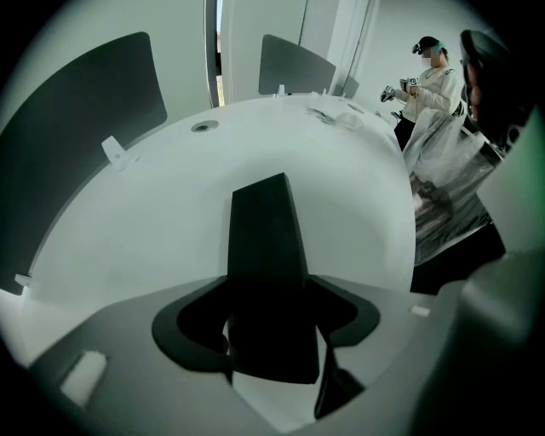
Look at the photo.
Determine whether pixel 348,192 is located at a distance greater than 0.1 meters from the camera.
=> Yes
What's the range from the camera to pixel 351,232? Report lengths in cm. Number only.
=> 14.4
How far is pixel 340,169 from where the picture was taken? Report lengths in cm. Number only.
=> 20.7
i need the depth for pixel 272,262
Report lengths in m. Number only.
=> 0.107
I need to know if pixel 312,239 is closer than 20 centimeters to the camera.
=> Yes
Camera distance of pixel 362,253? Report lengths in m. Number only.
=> 0.131
